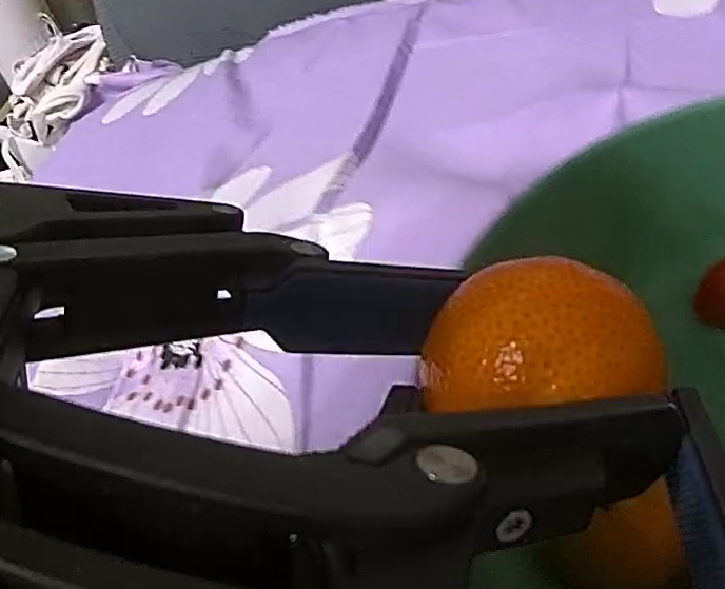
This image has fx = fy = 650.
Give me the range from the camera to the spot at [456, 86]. The spot at [456, 86] sits about 40.3 cm away.
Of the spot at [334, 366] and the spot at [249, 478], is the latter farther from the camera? No.
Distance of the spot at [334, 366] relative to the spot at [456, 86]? Approximately 22.0 cm.
